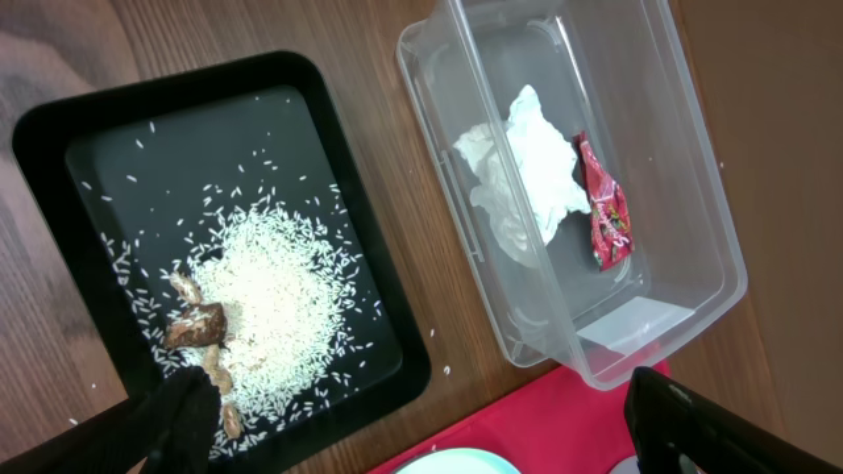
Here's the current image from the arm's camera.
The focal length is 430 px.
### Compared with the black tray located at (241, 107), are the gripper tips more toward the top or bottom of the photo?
Bottom

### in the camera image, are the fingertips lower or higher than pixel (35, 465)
Higher

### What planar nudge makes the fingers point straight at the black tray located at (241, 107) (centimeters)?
Left 13.6 cm, up 2.0 cm

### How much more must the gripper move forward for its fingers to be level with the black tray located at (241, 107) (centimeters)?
26.0 cm

